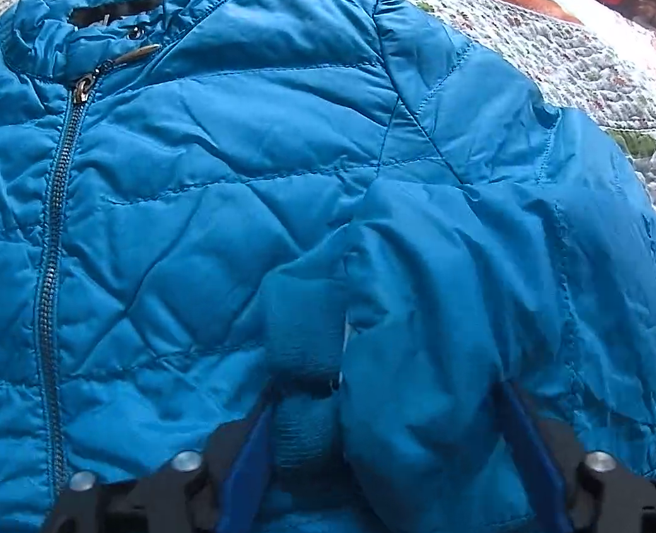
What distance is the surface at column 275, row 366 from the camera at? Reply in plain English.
Approximately 4.5 in.
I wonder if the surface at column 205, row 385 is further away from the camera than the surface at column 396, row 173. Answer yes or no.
No
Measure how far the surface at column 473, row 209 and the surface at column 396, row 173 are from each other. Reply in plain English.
They're about 1.7 in apart.
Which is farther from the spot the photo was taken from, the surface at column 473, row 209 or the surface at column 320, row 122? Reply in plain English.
The surface at column 320, row 122, it's more distant.
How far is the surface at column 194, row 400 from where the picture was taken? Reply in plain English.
The camera is 4.5 in from the surface at column 194, row 400.
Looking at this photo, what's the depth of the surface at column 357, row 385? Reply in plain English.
Somewhere near 3.9 in.
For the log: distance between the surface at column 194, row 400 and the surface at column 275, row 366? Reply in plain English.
roughly 1.2 in
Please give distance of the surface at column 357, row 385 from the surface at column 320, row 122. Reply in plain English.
Around 4.4 in.
